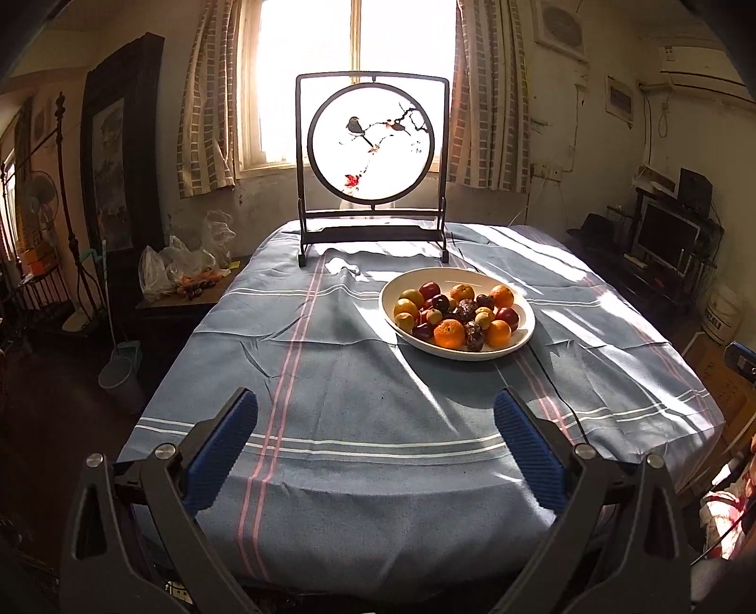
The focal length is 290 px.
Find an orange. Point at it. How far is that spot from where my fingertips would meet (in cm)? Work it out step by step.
Where the fingertips would meet: at (374, 385), depth ≈ 13.1 cm
Orange: at (450, 333), depth ≈ 38.0 cm
Forward = object depth − fingertip depth = 38.0 − 13.1 = 24.9 cm
Right of the fingertips ≈ 10.1 cm
Down from the fingertips ≈ -0.3 cm
Distance = √(forward² + right² + down²) = √(24.9² + 10.1² + (-0.3)²) = 26.9 cm
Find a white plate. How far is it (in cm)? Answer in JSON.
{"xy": [447, 278], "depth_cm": 55.4}
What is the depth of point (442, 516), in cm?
19.5
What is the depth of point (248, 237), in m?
1.393
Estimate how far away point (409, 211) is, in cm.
68.7
